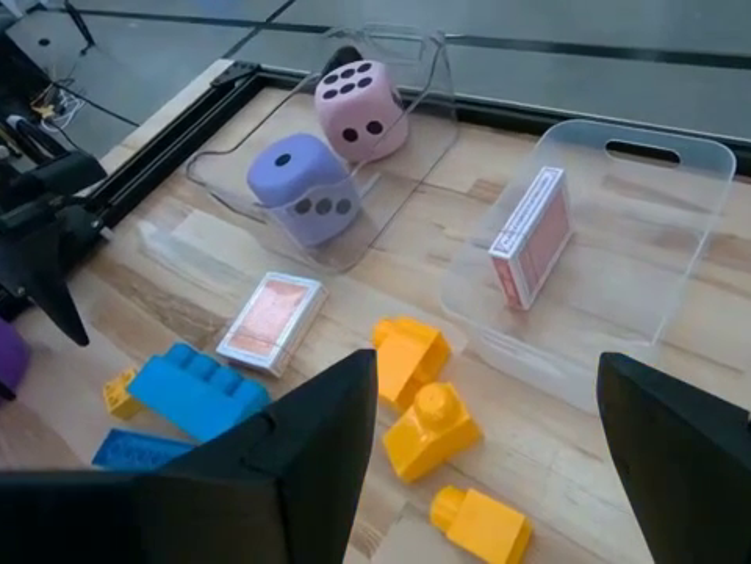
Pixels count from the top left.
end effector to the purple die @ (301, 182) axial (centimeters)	37
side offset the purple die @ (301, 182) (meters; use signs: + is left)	+0.14
